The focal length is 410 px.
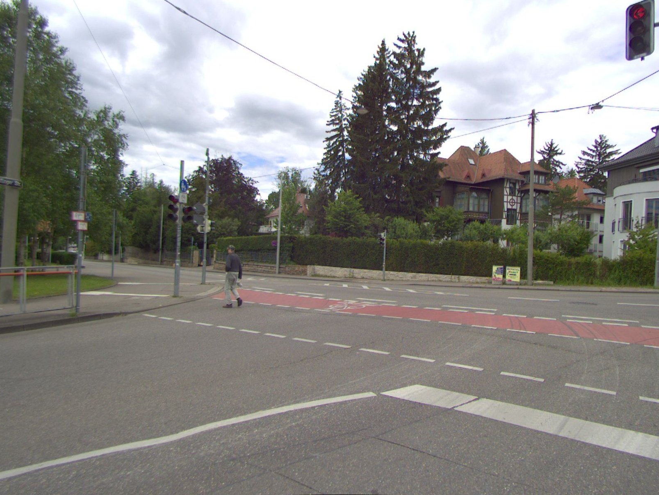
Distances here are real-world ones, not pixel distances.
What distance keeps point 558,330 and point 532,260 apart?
19.2m

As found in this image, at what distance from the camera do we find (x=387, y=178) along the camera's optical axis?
1656 inches

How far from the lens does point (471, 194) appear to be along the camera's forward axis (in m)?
51.4

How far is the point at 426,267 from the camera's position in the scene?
2795cm

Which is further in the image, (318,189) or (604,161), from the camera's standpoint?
(318,189)

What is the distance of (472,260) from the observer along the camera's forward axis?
26.4 meters

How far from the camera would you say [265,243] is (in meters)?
36.6

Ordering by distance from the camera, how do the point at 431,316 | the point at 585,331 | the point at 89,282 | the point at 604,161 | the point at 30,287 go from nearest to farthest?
1. the point at 585,331
2. the point at 431,316
3. the point at 30,287
4. the point at 89,282
5. the point at 604,161

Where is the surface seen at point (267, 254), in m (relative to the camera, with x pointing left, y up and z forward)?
(5.50, -0.60, 36.58)

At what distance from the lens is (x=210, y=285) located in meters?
16.3

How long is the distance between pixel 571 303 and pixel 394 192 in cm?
3053

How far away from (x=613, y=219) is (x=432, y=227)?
49.2 ft

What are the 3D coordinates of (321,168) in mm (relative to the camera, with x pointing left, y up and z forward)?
(1098, 11222, 60093)

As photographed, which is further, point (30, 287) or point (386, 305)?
point (30, 287)

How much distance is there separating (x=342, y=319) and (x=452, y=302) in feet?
14.1

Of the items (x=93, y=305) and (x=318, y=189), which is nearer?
(x=93, y=305)

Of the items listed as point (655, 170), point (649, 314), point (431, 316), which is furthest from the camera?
point (655, 170)

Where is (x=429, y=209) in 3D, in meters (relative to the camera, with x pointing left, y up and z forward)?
(-10.47, 3.83, 42.08)

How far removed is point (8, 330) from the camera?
310 inches

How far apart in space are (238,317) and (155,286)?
7.76 metres

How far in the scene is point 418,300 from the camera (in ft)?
39.5

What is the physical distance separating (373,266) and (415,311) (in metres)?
20.4

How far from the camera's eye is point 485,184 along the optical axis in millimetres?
51724
